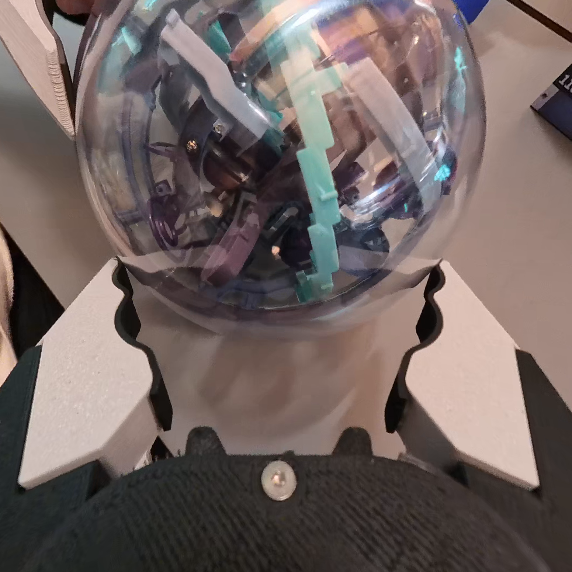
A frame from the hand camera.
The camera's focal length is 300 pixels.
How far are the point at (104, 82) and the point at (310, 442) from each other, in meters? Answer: The point at (104, 82) and the point at (310, 442) sit about 0.190 m from each other.
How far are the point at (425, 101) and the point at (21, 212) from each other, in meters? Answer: The point at (425, 101) and the point at (21, 212) sit about 0.245 m from each other.
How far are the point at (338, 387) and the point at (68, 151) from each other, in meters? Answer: The point at (338, 387) and the point at (68, 151) sit about 0.255 m from each other.
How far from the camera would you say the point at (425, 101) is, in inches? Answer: From the viewpoint of this photo, the point at (425, 101) is 3.3 in away.
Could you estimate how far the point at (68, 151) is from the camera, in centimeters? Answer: From where the picture was taken, the point at (68, 151) is about 21.2 cm away.
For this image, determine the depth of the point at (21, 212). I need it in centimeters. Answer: The distance from the camera to the point at (21, 212) is 19.4 cm.
